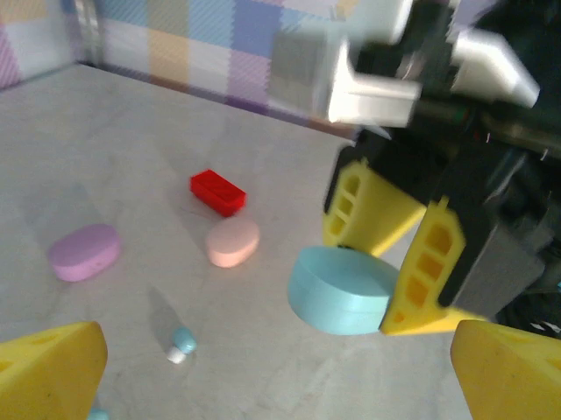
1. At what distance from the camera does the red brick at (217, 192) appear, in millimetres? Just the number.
396
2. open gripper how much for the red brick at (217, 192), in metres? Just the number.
0.037
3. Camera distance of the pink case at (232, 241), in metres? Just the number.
0.336
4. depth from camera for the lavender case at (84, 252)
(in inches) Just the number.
11.6
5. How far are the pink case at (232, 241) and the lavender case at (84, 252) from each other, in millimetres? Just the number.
130
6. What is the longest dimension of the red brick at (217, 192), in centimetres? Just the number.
7.1
